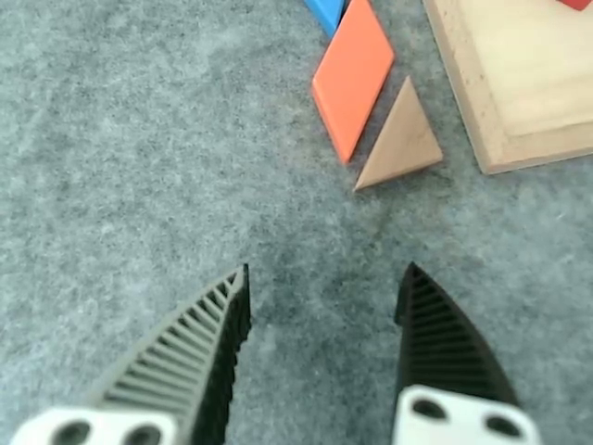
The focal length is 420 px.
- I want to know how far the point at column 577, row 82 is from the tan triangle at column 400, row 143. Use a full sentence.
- The Euclidean distance from the point at column 577, row 82 to the tan triangle at column 400, row 143 measures 6.9 centimetres.
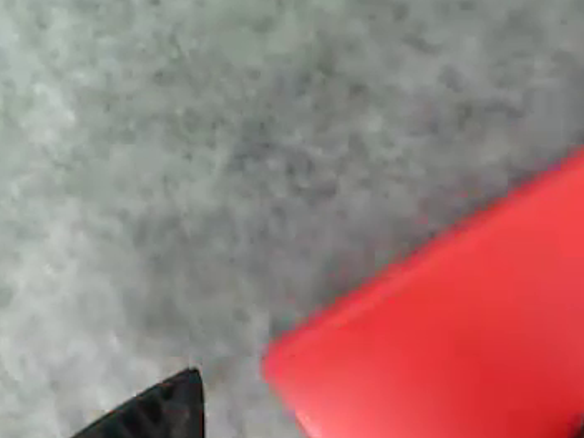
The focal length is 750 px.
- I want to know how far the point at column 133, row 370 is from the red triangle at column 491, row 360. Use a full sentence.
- The Euclidean distance from the point at column 133, row 370 to the red triangle at column 491, row 360 measures 5.7 centimetres.
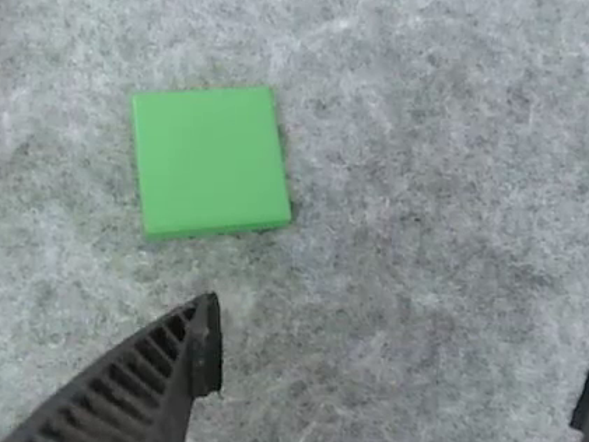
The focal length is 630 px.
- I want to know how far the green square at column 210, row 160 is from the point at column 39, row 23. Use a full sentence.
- The Euclidean distance from the green square at column 210, row 160 to the point at column 39, row 23 measures 5.9 centimetres.
